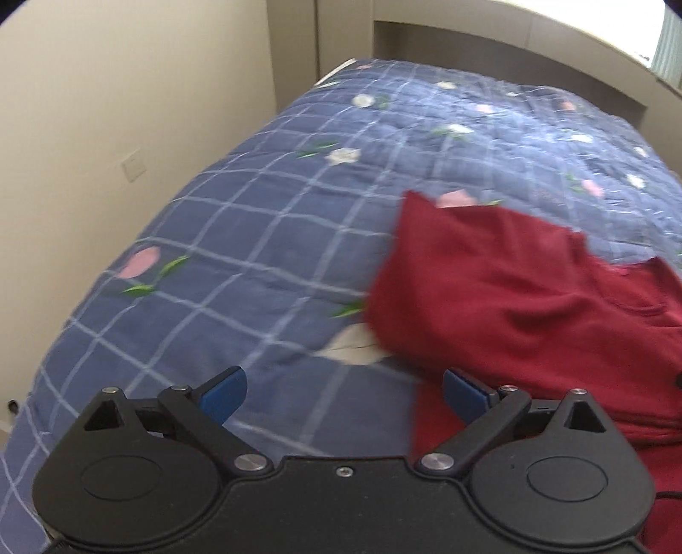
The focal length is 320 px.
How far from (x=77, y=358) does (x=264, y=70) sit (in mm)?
1698

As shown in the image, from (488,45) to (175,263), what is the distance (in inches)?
73.67

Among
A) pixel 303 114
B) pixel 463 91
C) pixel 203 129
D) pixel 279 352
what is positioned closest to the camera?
pixel 279 352

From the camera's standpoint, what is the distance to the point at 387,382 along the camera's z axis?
8.47 inches

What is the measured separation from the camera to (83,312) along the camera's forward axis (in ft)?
0.827

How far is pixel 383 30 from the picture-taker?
1185 mm

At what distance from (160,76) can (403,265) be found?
1.215m

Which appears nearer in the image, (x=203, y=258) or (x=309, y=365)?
(x=309, y=365)

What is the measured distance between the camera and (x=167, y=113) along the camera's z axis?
948mm

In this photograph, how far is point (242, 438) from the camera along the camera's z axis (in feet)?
0.625

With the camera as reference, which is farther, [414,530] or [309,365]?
[309,365]

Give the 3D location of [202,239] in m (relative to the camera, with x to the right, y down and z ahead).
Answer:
(-0.148, -0.056, 0.306)

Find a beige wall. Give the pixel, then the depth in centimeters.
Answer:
(106, 127), 72.2 centimeters

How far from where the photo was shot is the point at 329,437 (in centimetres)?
19.3

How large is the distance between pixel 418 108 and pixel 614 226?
1.364 ft

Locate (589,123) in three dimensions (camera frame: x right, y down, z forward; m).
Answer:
(0.650, -0.451, 0.568)

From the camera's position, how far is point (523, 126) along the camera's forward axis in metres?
0.535

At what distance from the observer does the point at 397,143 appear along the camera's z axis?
43.2 cm
